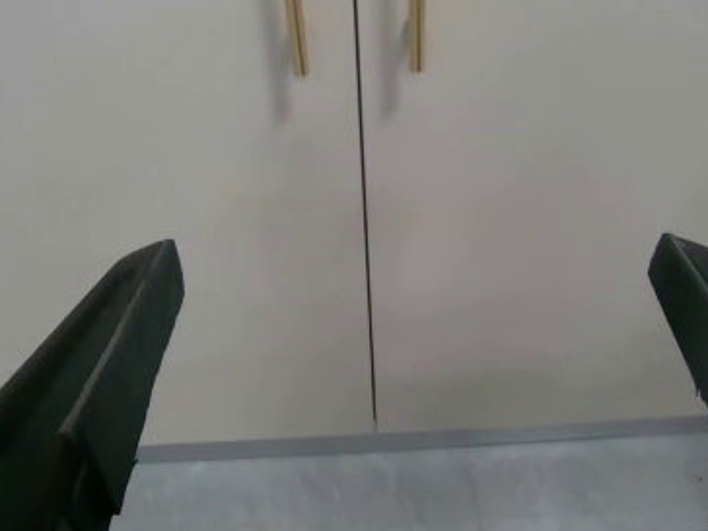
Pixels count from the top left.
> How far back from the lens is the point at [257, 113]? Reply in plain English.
Measured from the camera, the point at [257, 113] is 48.4 cm away.
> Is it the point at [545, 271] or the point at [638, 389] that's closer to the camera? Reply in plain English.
Of the point at [545, 271] and the point at [638, 389], the camera is closer to the point at [545, 271].
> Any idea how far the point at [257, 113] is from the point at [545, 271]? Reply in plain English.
From the point at [257, 113] to the point at [545, 271] it is 30.5 cm.
